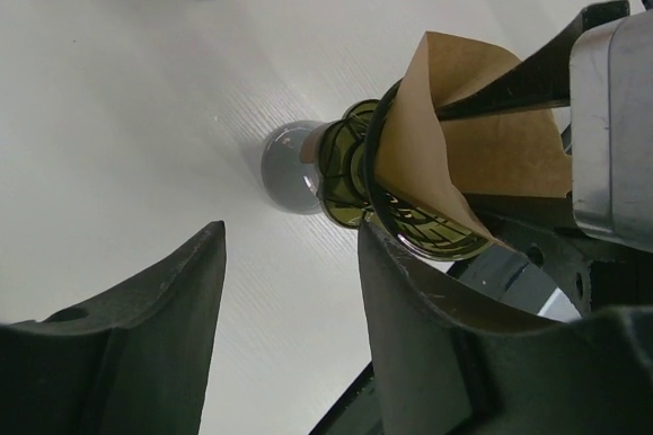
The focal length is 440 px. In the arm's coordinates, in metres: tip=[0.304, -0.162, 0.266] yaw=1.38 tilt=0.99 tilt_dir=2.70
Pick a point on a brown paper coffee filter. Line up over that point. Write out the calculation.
Brown paper coffee filter: pixel (433, 161)
Spot straight below the gripper: (191, 211)
Gap right in the image ~ 0.068 m
Gap up in the image ~ 0.025 m
Image right, in the arm's axes = (cos(yaw), sin(yaw)) = (cos(1.38), sin(1.38)) = (0.190, 0.982)
Image up, in the arm's axes = (-sin(yaw), cos(yaw)) = (-0.982, 0.190)
Move = gap right * image right + gap up * image up = 0.068 * (0.190, 0.982) + 0.025 * (-0.982, 0.190) = (-0.012, 0.072) m
New position = tip + move = (0.304, -0.162) + (-0.012, 0.072) = (0.292, -0.090) m
Distance to move = sqrt((-0.012)**2 + 0.072**2) = 0.073 m
Lined up before moving (within 0.02 m)? 0.073 >= 0.02, so no
